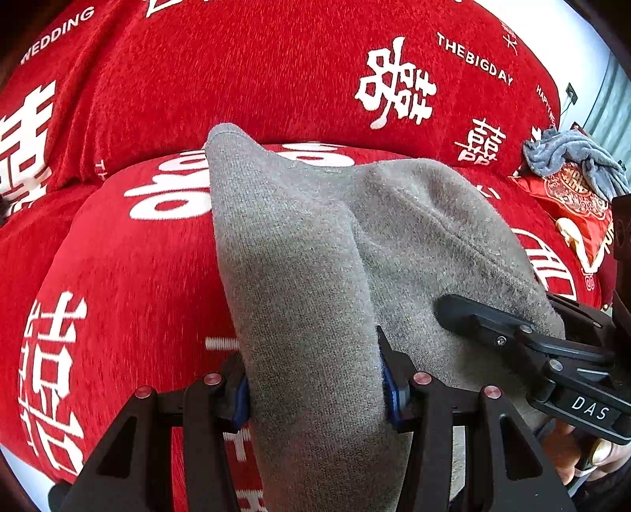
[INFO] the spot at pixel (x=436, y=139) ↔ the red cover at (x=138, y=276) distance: 61.3 centimetres
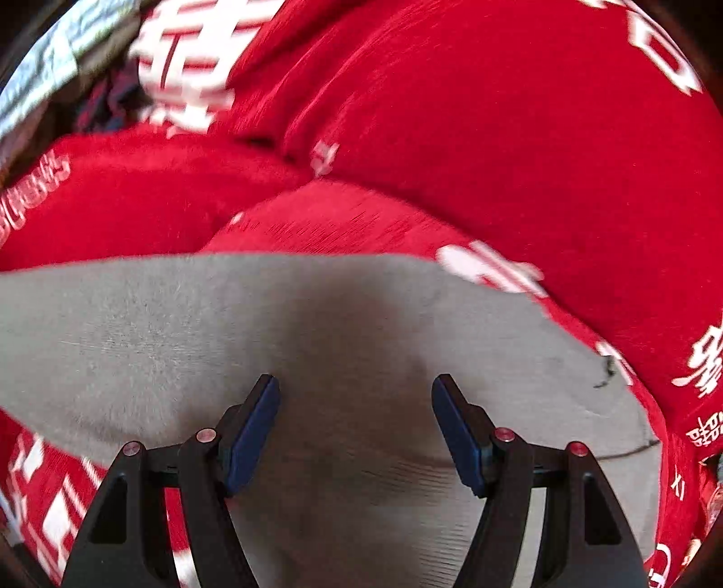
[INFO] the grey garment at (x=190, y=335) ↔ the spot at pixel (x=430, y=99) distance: 24.0 centimetres
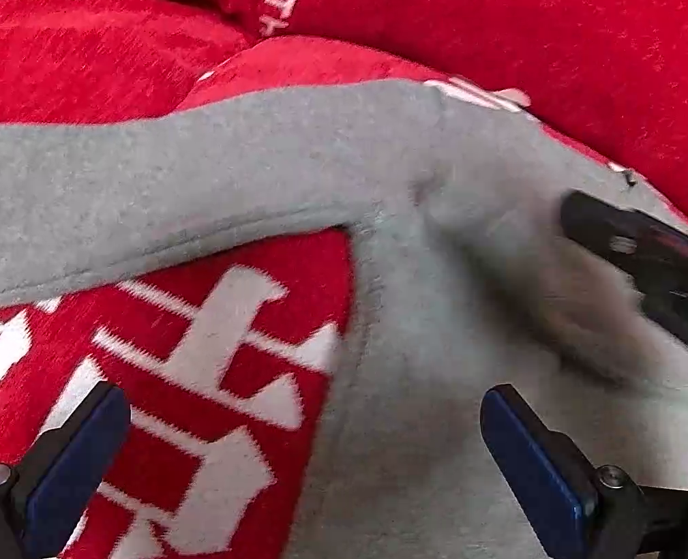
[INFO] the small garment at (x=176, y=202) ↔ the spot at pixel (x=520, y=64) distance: 33.4 centimetres
